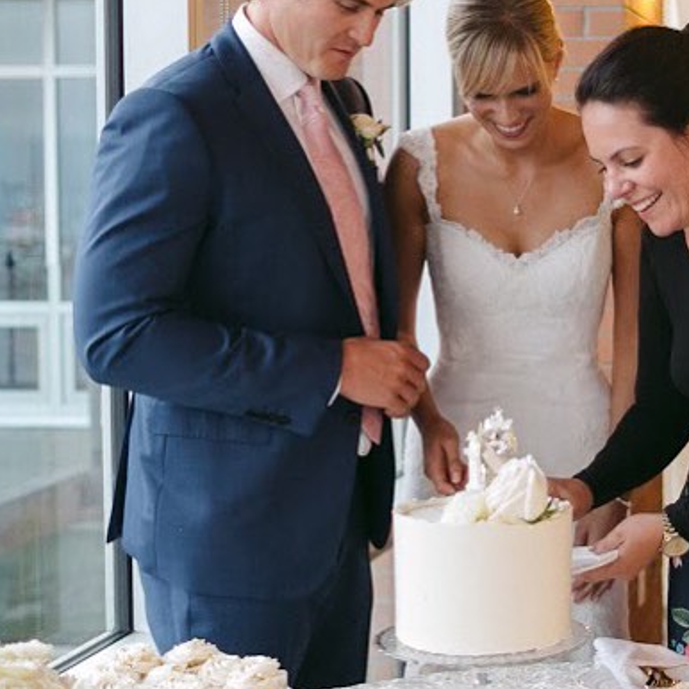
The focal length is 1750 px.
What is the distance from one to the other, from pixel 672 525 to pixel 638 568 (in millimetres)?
137

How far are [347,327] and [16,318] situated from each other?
69 cm

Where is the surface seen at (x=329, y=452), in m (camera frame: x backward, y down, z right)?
(-2.59, 0.16, -0.02)

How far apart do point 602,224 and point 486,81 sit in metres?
0.44

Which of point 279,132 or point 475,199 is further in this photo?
point 475,199

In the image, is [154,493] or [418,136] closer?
[154,493]

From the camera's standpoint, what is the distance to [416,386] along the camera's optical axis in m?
2.54

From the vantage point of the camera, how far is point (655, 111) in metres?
2.48

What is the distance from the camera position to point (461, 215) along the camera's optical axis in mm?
3378

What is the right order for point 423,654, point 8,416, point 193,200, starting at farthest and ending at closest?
point 8,416 → point 193,200 → point 423,654

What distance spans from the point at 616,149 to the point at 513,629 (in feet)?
3.07

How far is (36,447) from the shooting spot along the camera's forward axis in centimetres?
318

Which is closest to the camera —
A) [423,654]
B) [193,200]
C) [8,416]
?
[423,654]

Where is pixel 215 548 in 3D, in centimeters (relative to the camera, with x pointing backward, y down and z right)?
(-253, 29, -19)

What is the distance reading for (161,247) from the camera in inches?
94.1

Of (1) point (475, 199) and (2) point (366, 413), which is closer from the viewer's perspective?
(2) point (366, 413)

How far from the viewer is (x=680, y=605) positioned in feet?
8.98

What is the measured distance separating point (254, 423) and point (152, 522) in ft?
0.71

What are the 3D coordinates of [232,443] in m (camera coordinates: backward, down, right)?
(-2.52, 0.14, -0.16)

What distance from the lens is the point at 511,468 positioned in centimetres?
184

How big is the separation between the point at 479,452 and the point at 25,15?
1.48m

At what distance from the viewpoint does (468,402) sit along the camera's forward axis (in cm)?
342

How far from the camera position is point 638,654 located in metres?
2.23
